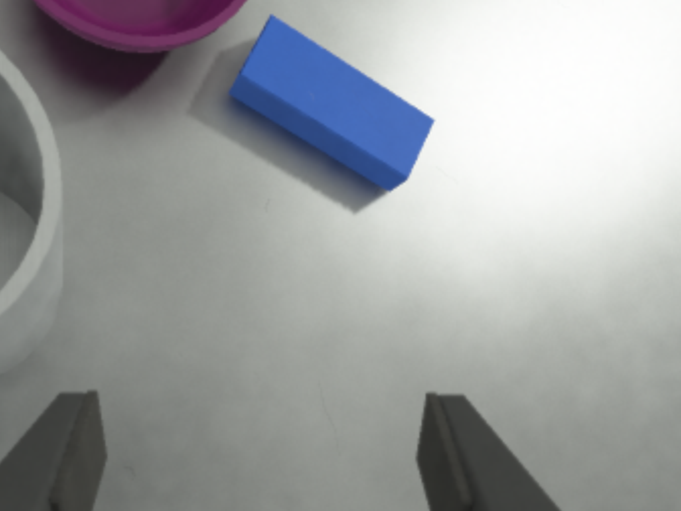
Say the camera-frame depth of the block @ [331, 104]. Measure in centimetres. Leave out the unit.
25
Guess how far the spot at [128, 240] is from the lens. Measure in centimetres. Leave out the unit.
23
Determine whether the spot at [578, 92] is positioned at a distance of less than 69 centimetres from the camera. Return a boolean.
True
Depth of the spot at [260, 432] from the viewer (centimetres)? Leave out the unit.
23
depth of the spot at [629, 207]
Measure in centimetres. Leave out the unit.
31
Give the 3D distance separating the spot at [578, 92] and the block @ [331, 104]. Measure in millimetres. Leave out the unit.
117
